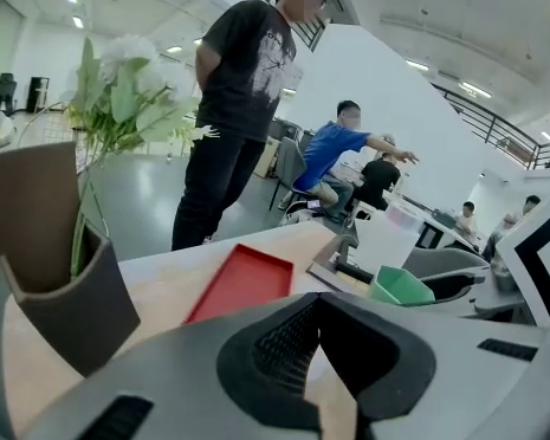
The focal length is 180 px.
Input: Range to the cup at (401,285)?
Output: Depth: 6.1 inches.
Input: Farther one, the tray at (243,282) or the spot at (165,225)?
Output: The spot at (165,225) is the more distant one.
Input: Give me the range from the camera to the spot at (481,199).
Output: 98.5 inches.
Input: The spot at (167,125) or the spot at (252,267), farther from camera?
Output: The spot at (252,267) lies farther out.
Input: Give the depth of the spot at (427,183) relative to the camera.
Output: 84.2 inches or so.
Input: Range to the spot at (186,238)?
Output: 30.6 inches.
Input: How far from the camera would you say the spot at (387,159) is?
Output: About 76.4 inches.
